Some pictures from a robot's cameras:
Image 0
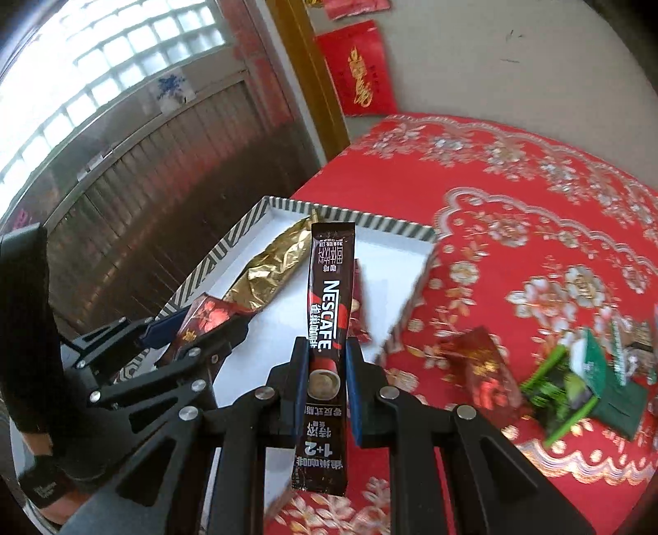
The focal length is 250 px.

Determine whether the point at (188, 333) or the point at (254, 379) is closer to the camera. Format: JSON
{"value": "point at (188, 333)"}
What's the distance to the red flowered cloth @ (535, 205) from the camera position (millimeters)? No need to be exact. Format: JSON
{"value_mm": 225}
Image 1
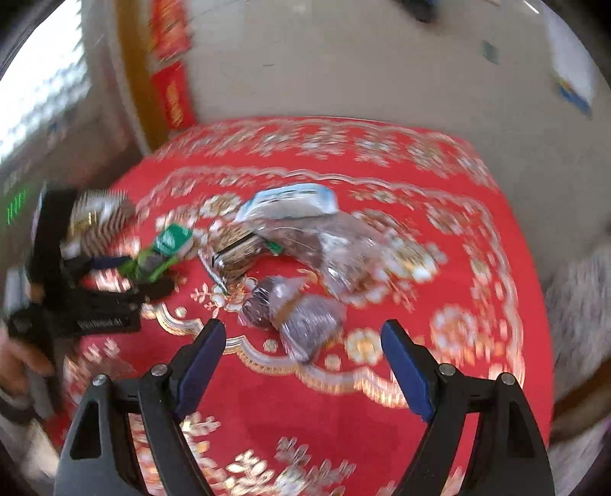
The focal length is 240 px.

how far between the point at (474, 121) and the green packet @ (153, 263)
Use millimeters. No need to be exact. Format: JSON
{"value_mm": 701}
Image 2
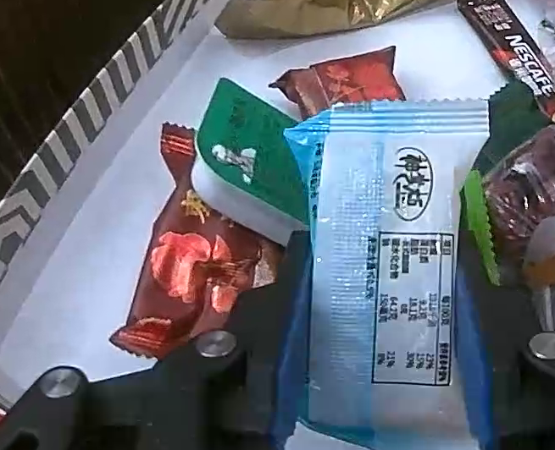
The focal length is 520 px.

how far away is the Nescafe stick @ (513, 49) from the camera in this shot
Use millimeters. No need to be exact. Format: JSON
{"value_mm": 201}
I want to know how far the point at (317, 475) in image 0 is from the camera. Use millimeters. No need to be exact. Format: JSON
{"value_mm": 83}
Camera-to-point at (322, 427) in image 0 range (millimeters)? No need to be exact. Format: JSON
{"value_mm": 96}
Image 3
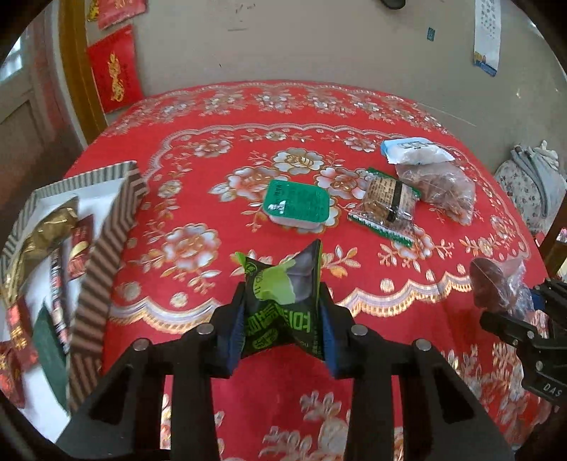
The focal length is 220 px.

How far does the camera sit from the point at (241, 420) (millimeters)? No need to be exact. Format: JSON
{"value_mm": 89}
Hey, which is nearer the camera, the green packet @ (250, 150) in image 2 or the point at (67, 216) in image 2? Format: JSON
{"value": "green packet @ (250, 150) in image 2"}
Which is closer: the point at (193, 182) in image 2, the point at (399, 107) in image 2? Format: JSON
{"value": "point at (399, 107) in image 2"}
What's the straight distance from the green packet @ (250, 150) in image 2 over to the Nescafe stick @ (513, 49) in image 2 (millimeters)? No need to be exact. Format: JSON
{"value_mm": 138}
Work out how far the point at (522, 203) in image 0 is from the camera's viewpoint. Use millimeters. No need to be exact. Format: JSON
{"value_mm": 233}
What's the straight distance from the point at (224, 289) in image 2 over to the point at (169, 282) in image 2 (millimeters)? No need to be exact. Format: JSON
{"value_mm": 15}
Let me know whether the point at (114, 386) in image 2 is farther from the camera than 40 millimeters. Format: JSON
{"value": true}
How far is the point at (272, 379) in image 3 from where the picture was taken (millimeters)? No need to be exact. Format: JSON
{"value_mm": 108}
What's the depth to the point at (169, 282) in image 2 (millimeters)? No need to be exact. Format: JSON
{"value_mm": 140}
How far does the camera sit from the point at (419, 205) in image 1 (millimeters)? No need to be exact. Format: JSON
{"value_mm": 273}
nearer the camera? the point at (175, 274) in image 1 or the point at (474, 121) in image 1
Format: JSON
{"value": "point at (175, 274) in image 1"}
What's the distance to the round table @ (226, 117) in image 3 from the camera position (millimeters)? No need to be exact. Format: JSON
{"value_mm": 311}
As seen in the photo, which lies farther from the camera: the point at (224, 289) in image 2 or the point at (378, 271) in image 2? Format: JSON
{"value": "point at (224, 289) in image 2"}
